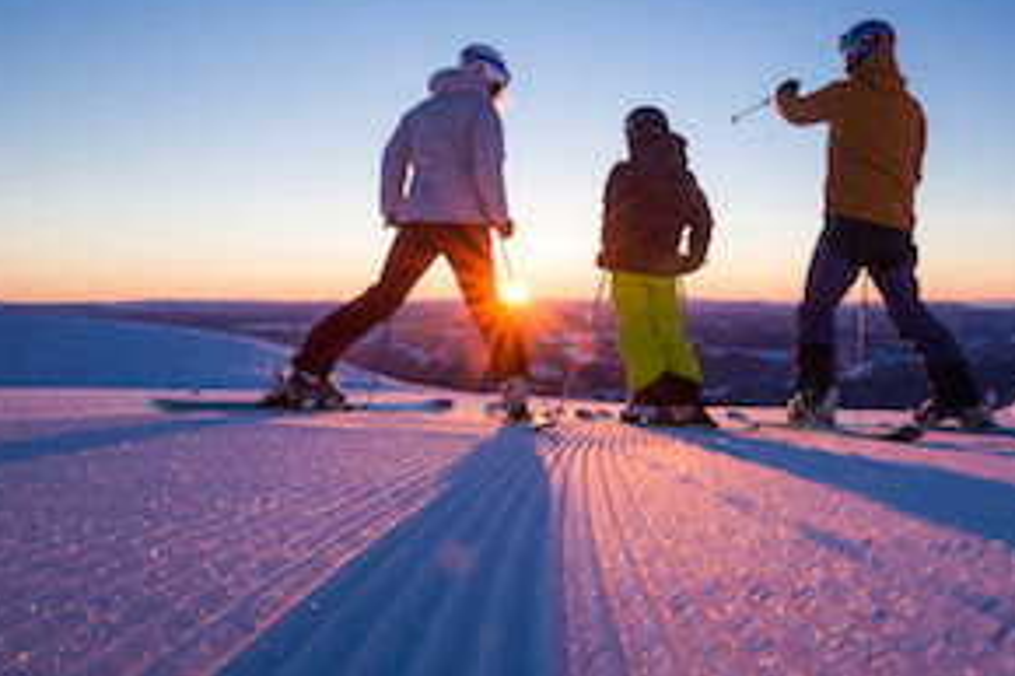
The longest measurement of the skier in white jacket at <428, 229> is around 5 feet.
From the viewpoint of this photo, the white ski jacket at <446, 155> is 12 feet away.
Judging by eye, the black ski pant at <400, 288> is 12 feet from the camera.
Measured along its longest side, the skier in yellow pants at <656, 267> is about 5 feet.
